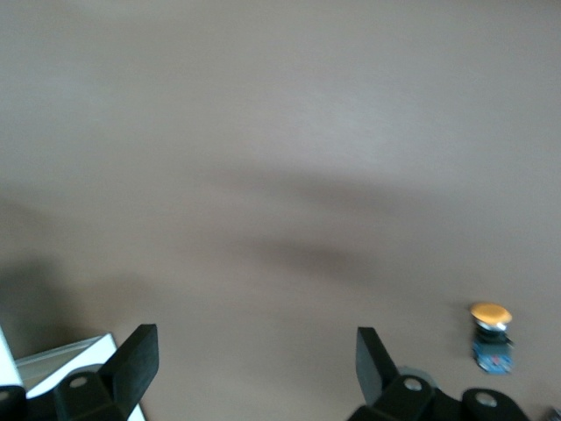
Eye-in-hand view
<question>Does the end effector need a leftward or rightward shift to align with the yellow-capped button near x=492, y=335? Tell me briefly.</question>
<answer>Confirmed: right.</answer>
<question>Does pointing the jaws straight at the yellow-capped button near x=492, y=335 require an upward or a downward shift in the gripper camera image? Tell me briefly.</question>
<answer>Should be down.</answer>
